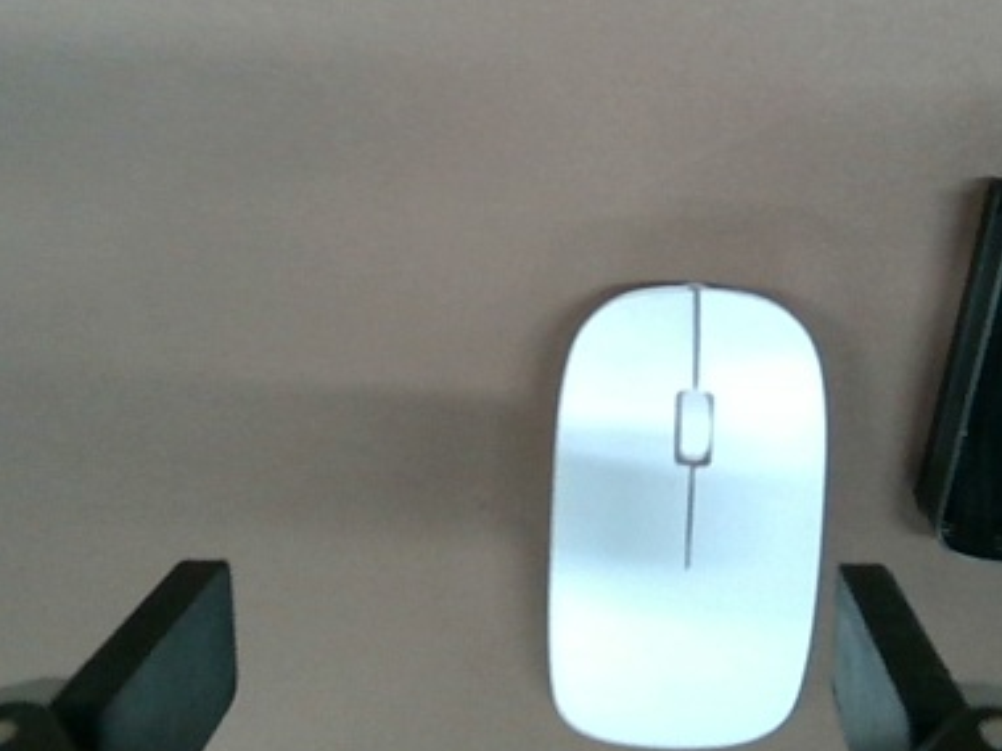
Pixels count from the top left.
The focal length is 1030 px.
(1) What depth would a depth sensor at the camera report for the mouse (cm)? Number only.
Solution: 20.8
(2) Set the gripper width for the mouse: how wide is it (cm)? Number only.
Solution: 5.5
